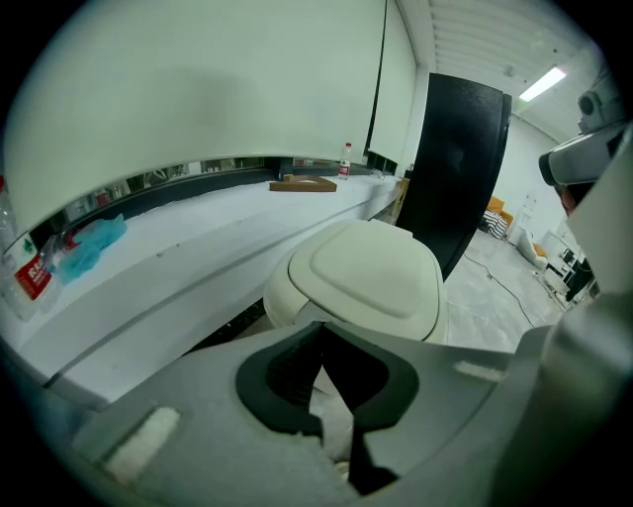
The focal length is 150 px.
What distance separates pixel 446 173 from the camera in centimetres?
53.1

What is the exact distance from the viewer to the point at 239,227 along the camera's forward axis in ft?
0.950

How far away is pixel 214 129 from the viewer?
28.4 cm

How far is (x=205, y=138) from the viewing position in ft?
0.914

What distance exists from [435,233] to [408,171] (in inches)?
51.89

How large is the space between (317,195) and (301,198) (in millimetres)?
82

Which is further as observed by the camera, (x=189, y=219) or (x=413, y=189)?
(x=413, y=189)

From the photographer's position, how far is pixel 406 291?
0.155 metres

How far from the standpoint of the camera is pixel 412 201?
2.234 ft

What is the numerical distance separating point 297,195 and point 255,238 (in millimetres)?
223

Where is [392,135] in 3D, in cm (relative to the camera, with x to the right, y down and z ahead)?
(88.4, -139.6, 141.2)

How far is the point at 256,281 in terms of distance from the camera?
1.335ft

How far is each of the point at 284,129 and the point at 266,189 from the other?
0.805 ft

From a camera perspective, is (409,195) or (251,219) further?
(409,195)

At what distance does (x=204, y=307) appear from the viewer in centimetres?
28.6

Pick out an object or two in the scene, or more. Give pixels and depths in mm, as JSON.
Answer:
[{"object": "cream trash bin", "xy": [281, 298], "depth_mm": 138}, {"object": "long white counter", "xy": [198, 247], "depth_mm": 229}]

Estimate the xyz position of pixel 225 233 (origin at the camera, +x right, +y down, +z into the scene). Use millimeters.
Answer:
(-184, -36, 266)

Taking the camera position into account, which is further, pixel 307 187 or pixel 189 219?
pixel 307 187
